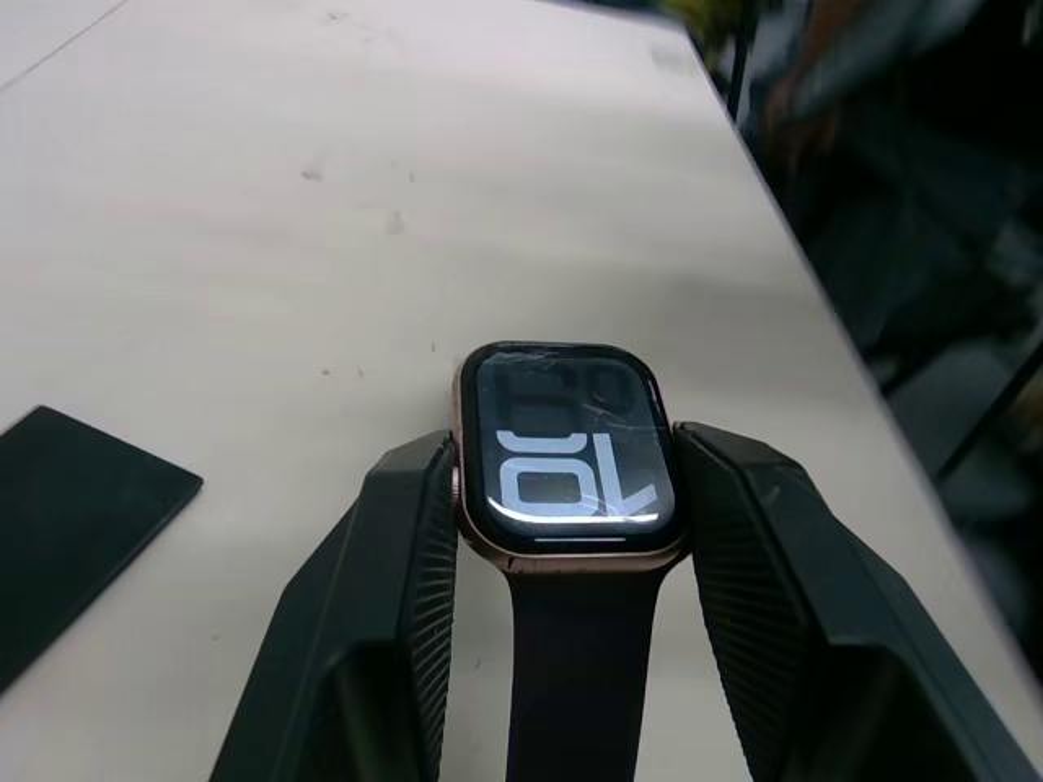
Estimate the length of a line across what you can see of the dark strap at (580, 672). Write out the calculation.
Physical span ≈ 1.8 cm
Edge pixels: (513, 673), (646, 672)
Span in pixels = √((646 - 513)² + (673 - 672)²) = 133 px
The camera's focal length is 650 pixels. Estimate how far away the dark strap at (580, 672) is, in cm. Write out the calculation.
Distance = focal length × physical span / span in pixels = 650 × 1.8 / 133 = 8.8 cm
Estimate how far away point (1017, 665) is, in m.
0.183
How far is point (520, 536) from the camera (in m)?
0.083
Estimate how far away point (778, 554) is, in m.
0.065
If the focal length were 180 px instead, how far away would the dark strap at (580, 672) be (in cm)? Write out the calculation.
Distance = focal length × physical span / span in pixels = 180 × 1.8 / 133 = 2.4 cm
